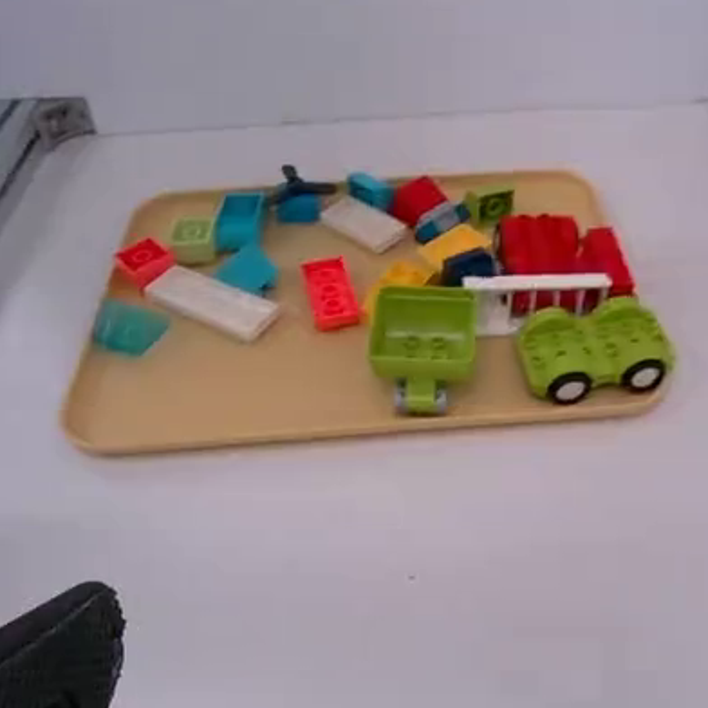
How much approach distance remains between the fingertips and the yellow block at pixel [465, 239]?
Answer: I'd say 442 mm.
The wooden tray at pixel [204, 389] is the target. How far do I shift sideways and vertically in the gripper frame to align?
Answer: It's 165 mm to the left and 143 mm down in the gripper's frame.
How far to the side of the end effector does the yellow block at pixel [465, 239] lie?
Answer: From here, 3 mm to the right.
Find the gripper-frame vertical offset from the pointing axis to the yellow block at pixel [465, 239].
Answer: Go 76 mm down.
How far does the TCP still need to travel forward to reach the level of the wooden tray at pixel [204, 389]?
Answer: About 332 mm along the axis.
